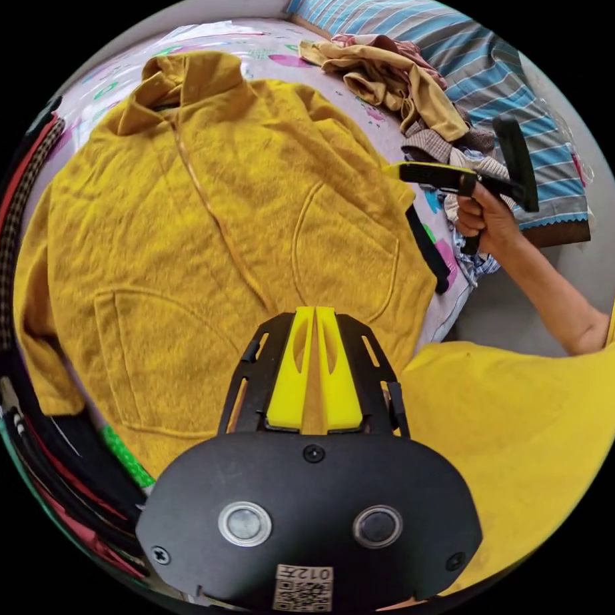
Estimate how far from the lens the surface at (218, 286) is.
[1] 22 centimetres [2] 13 centimetres
[1]
The surface at (186, 428) — depth?
[1] 36 centimetres [2] 19 centimetres
[2]
What's the distance between the surface at (266, 270) and the surface at (173, 172)?
[1] 8 centimetres [2] 13 centimetres [3] 21 centimetres
[3]
How far does the camera sit from the surface at (218, 319)?
[1] 22 centimetres [2] 13 centimetres
[1]
camera to the surface at (360, 270) longer than camera to the surface at (266, 270)?
[1] No [2] Yes
[2]
Depth to the surface at (192, 177), please.
[1] 20 centimetres [2] 11 centimetres
[1]
Is the surface at (173, 172) more than 10 centimetres from where the picture was taken?
[1] No [2] Yes
[2]
